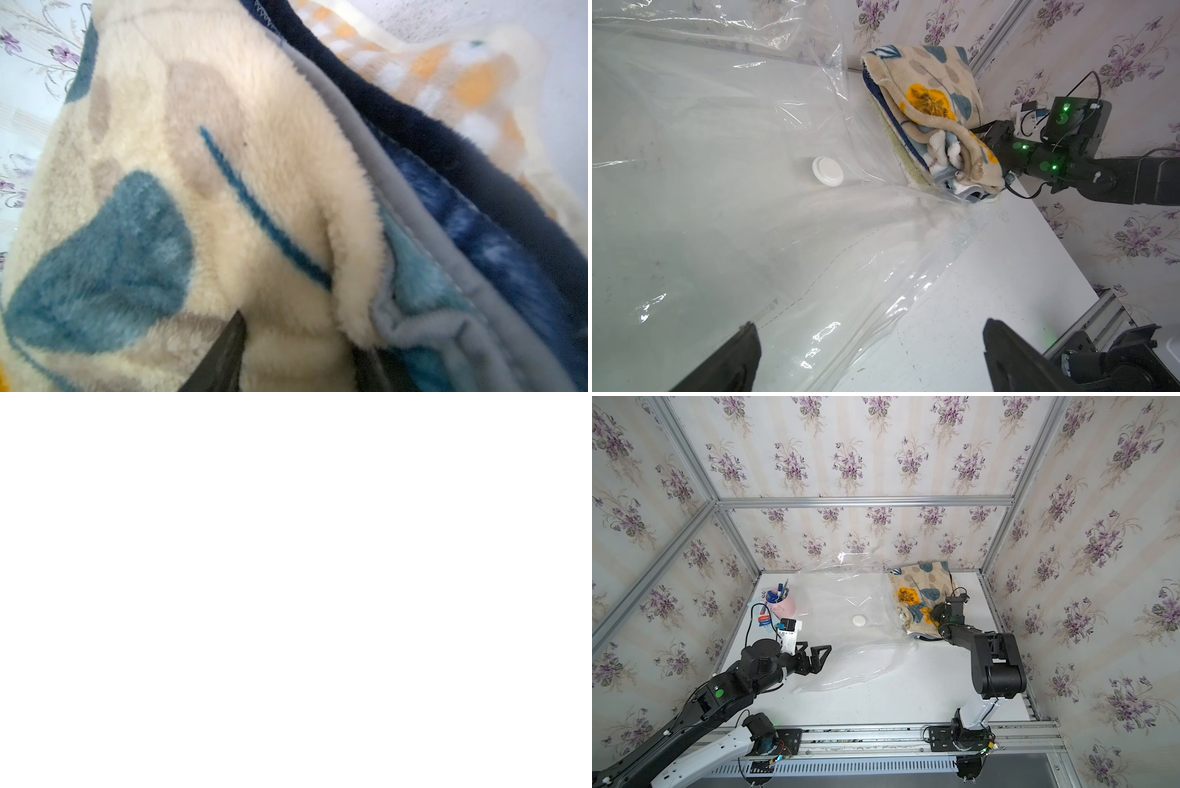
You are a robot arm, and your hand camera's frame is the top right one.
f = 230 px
(1) Check the length of the folded floral blanket located at <927, 103>. Measure in inches.
Solution: Roughly 14.0 in.
(2) Need to know the nearer one: the vacuum bag located at <692, 185> or the folded floral blanket located at <927, 103>.
Solution: The vacuum bag is closer.
